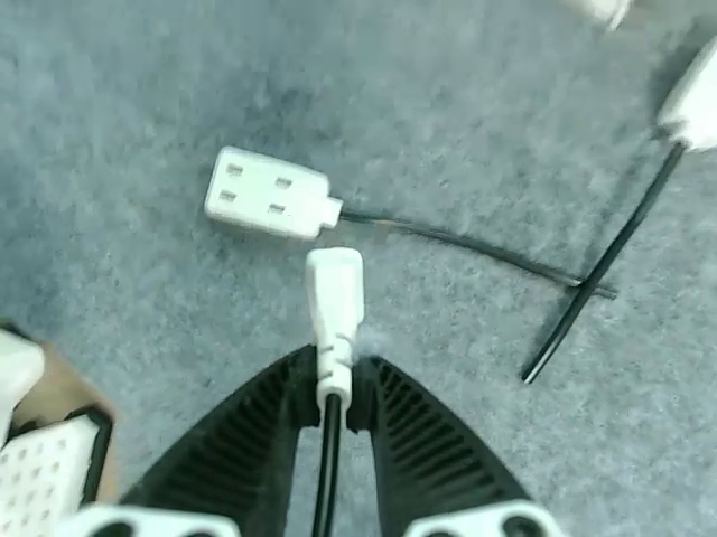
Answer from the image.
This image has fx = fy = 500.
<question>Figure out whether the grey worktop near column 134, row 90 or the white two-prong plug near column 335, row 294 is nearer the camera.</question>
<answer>white two-prong plug</answer>
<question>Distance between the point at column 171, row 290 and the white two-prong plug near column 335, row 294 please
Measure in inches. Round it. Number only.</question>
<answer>5</answer>
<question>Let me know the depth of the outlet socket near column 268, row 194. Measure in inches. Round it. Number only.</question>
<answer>8</answer>
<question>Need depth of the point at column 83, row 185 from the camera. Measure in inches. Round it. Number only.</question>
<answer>9</answer>
